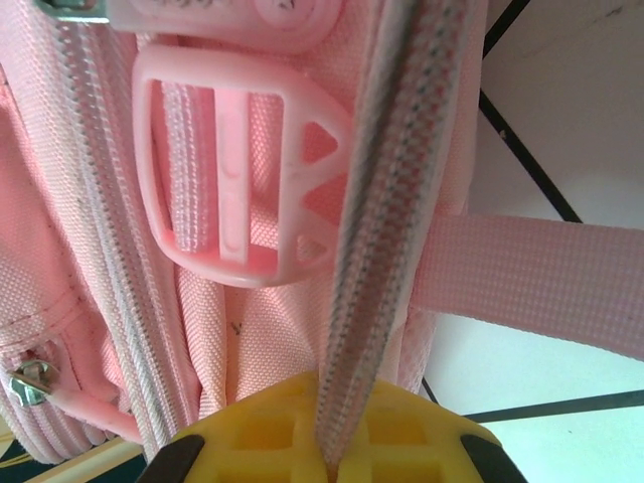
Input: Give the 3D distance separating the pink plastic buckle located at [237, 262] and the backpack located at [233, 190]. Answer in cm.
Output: That's roughly 1.5 centimetres.
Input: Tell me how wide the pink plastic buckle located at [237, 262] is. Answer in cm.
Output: 3.8 centimetres, roughly.
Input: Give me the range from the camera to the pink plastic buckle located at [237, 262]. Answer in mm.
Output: Roughly 81 millimetres.
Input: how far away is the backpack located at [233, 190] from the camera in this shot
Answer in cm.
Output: Close to 7.6 centimetres.
